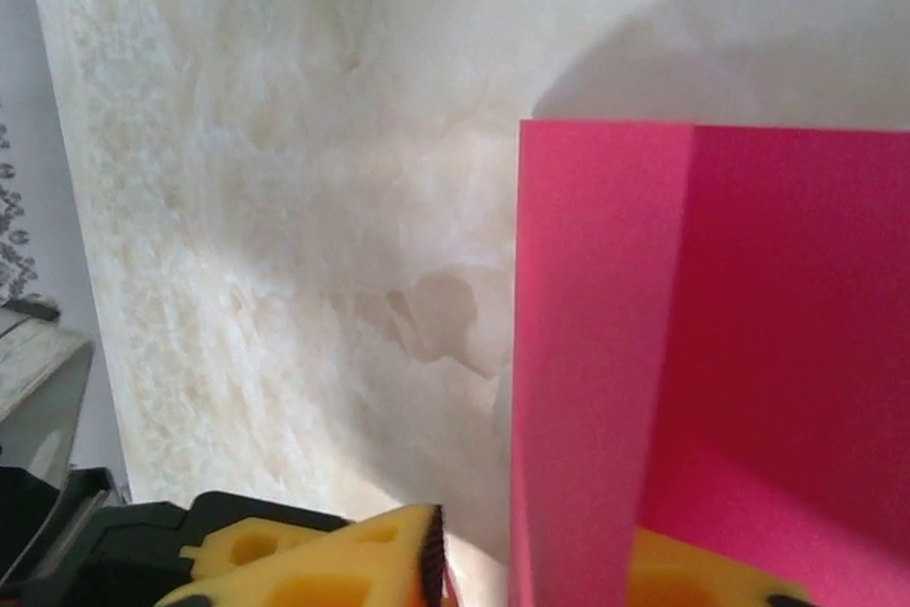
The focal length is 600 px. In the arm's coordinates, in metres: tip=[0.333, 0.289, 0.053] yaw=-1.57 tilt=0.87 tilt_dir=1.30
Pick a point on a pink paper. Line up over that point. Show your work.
Pink paper: pixel (813, 452)
Where the gripper would land: (645, 448)
Gap right in the picture ~ 0.032 m
Gap up in the picture ~ 0.013 m
Picture right, in the arm's axes = (cos(yaw), sin(yaw)) = (cos(-1.57), sin(-1.57)) = (0.001, -1.000)
Picture up, in the arm's axes = (-sin(yaw), cos(yaw)) = (1.000, 0.001)
Move = gap right * picture right + gap up * picture up = 0.032 * (0.001, -1.000) + 0.013 * (1.000, 0.001) = (0.013, -0.032) m
Target = tip + move = (0.333, 0.289) + (0.013, -0.032) = (0.346, 0.257) m
Length of the move = sqrt(0.013**2 + (-0.032)**2) = 0.035 m
Lined up already (within 0.02 m)? 0.035 >= 0.02, so no
